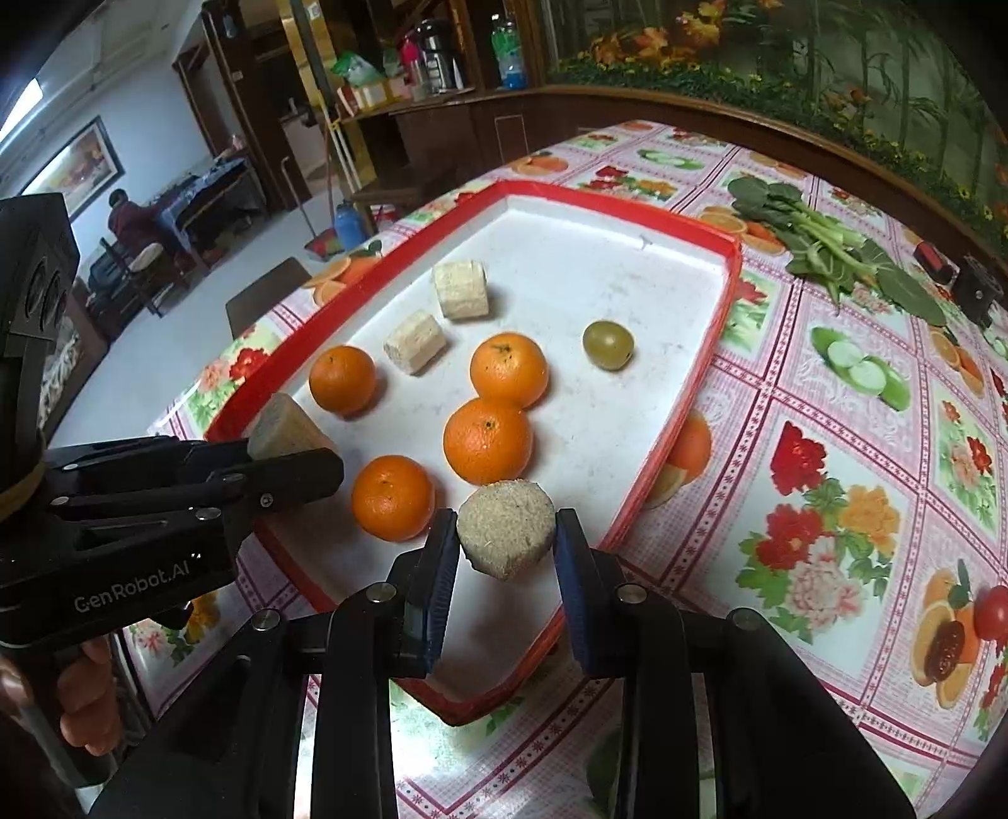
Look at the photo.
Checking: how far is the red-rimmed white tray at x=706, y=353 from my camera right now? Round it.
0.15 metres.
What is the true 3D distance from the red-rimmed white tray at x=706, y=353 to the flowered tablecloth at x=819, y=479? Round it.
0.08 metres.
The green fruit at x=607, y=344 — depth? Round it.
0.18 metres.
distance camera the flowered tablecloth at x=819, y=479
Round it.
0.13 metres.
